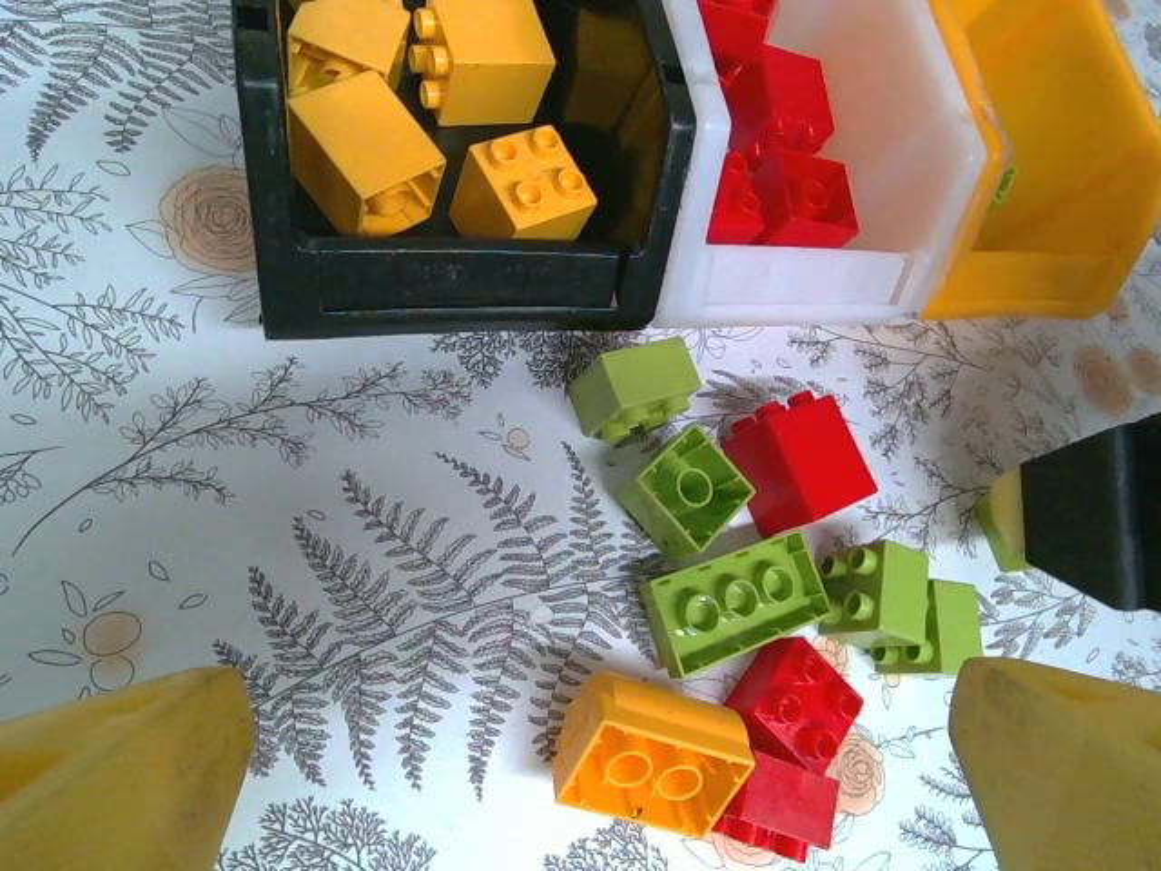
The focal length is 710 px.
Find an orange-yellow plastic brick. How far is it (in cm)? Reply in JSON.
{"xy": [659, 757], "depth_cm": 19.8}
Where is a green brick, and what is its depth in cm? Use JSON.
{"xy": [719, 608], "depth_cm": 23.2}
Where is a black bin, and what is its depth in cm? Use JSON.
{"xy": [619, 104], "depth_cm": 22.6}
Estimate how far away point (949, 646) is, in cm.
23.6
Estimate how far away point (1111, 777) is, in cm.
6.7
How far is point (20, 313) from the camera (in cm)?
19.7
